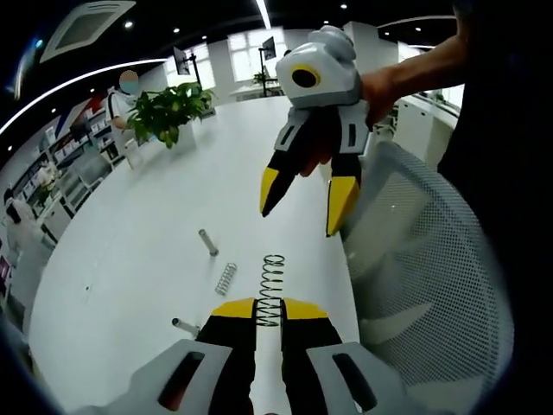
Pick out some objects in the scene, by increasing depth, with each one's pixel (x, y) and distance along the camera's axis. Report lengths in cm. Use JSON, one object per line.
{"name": "metal rod", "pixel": [194, 330], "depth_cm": 19.7}
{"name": "silver metal spring", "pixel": [222, 287], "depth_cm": 25.6}
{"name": "metal rod", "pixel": [212, 249], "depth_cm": 29.9}
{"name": "green potted plant", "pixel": [160, 114], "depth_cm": 51.5}
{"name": "green potted plant", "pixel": [258, 79], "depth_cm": 310.3}

